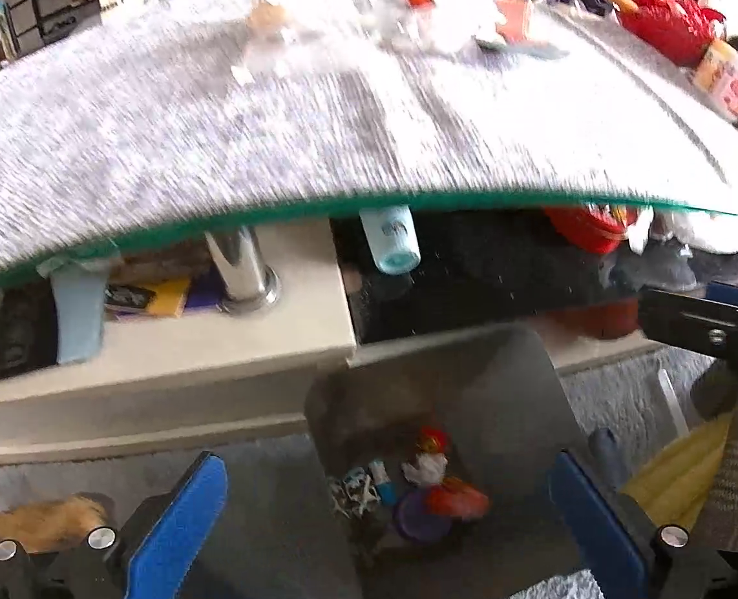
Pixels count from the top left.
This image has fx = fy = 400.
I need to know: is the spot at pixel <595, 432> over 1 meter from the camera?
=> no
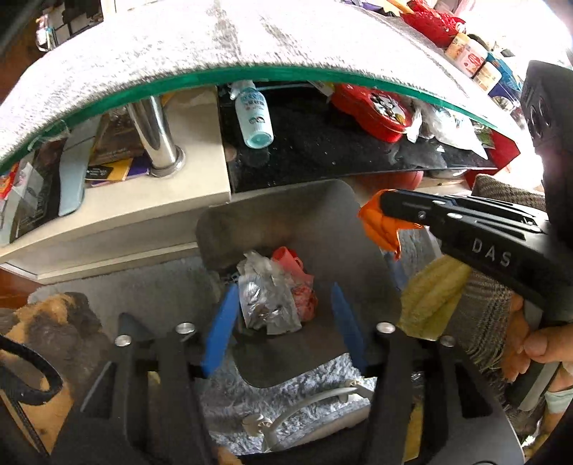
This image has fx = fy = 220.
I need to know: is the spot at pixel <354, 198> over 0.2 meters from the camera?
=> yes
